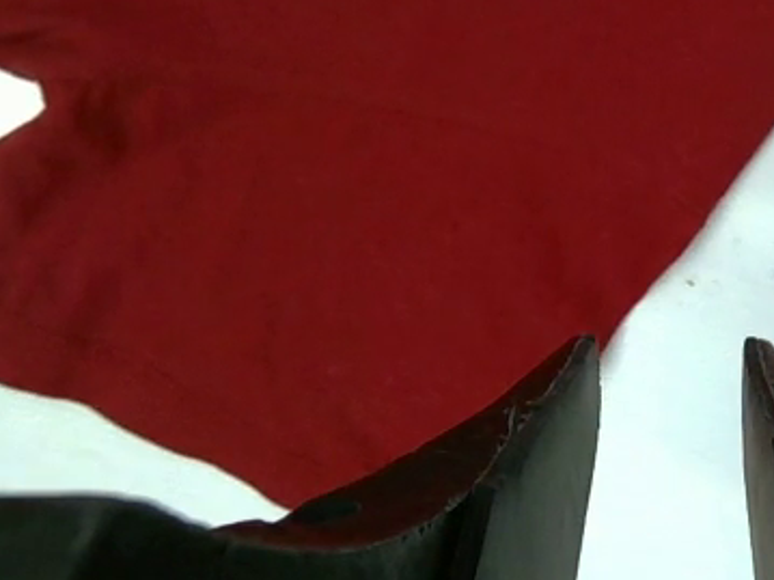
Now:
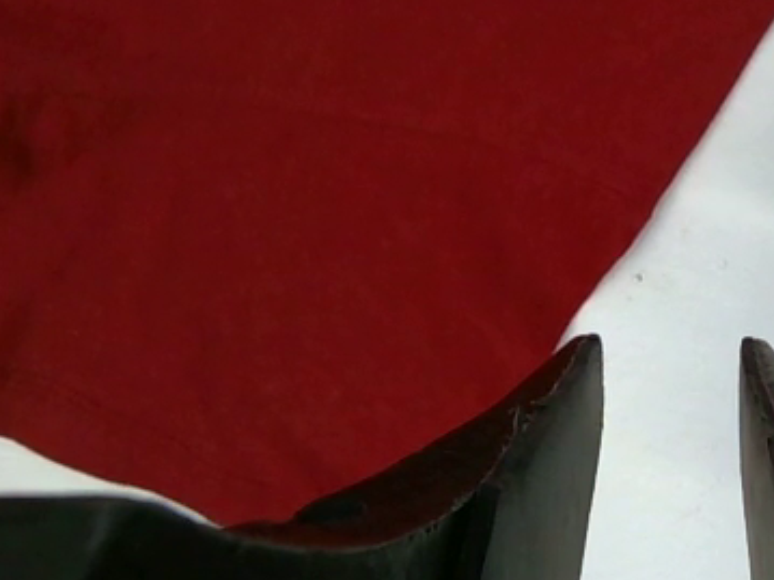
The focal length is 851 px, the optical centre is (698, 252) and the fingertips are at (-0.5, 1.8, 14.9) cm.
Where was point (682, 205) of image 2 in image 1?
[735, 215]
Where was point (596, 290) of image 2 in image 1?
[647, 293]
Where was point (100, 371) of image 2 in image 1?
[173, 346]
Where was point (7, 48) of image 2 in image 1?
[111, 35]
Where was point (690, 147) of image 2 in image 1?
[746, 159]
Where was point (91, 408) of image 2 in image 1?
[163, 381]
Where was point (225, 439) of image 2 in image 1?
[285, 418]
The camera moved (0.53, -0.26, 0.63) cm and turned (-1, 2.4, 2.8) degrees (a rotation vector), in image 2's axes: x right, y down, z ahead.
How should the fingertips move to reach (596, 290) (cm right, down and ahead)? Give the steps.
In image 1: (647, 293)
Lens distortion: small
Corrected for the turn = (647, 293) rotated by (1, -2.4, -2.8) degrees = (613, 282)
Parallax in x = 613 - 596 = 17 px
Pixels from centre = 613 - 698 = -85 px
Depth = (focal length * move right - pixels from centre * move ahead) / parallax = (851 * 0.53 - (-85) * 0.63) / 17 = (451.03 - (-53.55)) / 17 = 504.58 / 17 = 29.7 cm
Right of the camera = (x - centre x) * depth / focal length = (596 - 698) * 29.7 / 851 = -3.6 cm
Down from the camera = (y - centre y) * depth / focal length = (290 - 252) * 29.7 / 851 = 1.3 cm
Offset = (right, down, depth) - fingertips = (-3.6, 1.3, 29.7) - (-0.5, 1.8, 14.9) = (-3.1, -0.5, 14.8) cm
Would closing now pinch that exact spot? no
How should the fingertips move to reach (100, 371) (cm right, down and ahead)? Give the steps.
In image 1: (173, 346)
Lens distortion: small
Corrected for the turn = (173, 346) rotated by (1, -2.4, -2.8) degrees = (129, 360)
Parallax in x = 129 - 100 = 29 px
Pixels from centre = 129 - 698 = -569 px
Depth = (focal length * move right - pixels from centre * move ahead) / parallax = (851 * 0.53 - (-569) * 0.63) / 29 = (451.03 - (-358.47)) / 29 = 809.5 / 29 = 27.9 cm
Right of the camera ~ -19.9 cm
Down from the camera ~ 4.0 cm
Offset = (right, down, depth) - fingertips = (-19.9, 4.0, 27.9) - (-0.5, 1.8, 14.9) = (-19.4, 2.2, 13.0) cm
Would closing now pinch that exact spot? no
